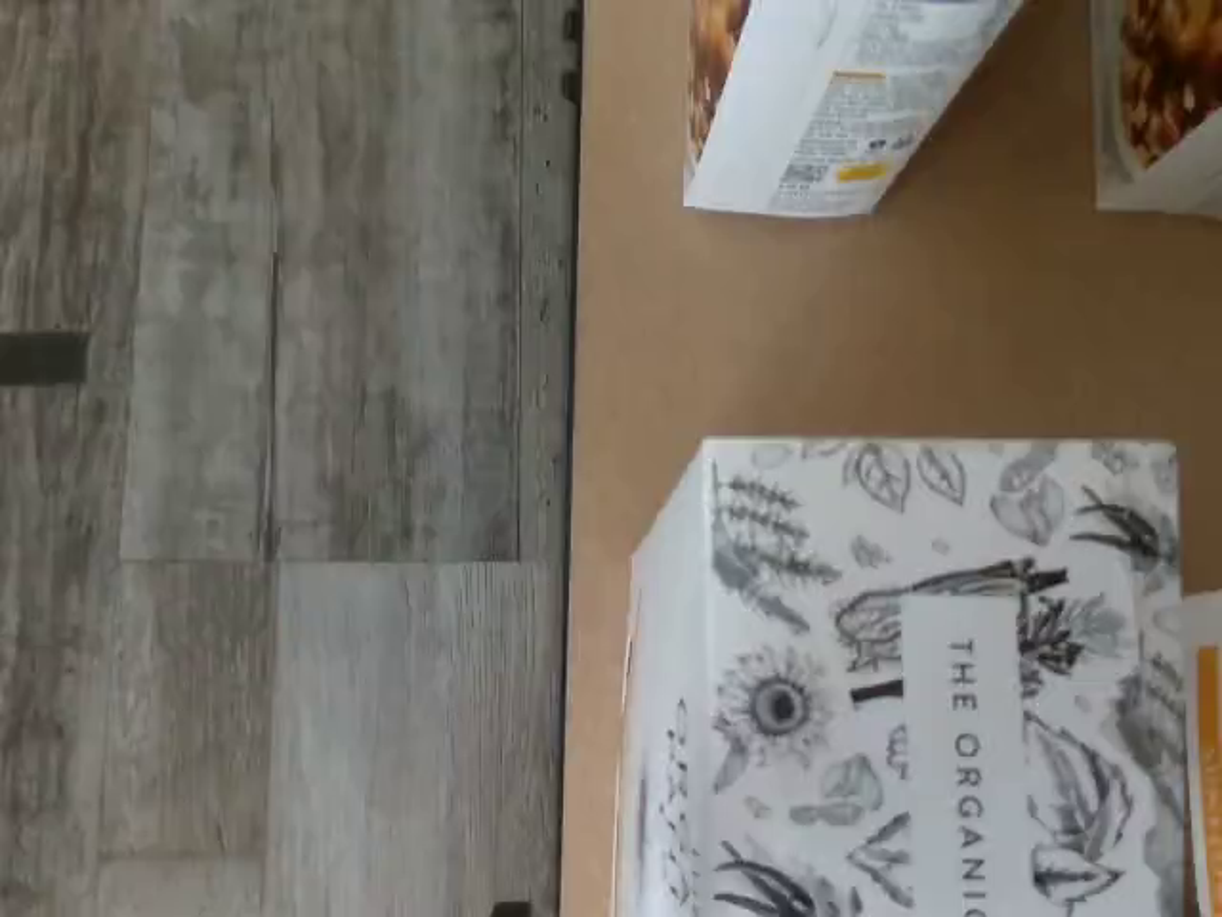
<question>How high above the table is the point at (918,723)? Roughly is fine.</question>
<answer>around 19 cm</answer>
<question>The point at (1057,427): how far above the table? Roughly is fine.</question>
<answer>around 0 cm</answer>
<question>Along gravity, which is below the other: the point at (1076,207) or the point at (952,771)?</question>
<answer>the point at (1076,207)</answer>
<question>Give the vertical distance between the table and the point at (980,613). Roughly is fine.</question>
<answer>around 19 cm</answer>
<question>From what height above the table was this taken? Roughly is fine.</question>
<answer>around 33 cm</answer>
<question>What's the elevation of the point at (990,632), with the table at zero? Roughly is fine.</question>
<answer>around 19 cm</answer>
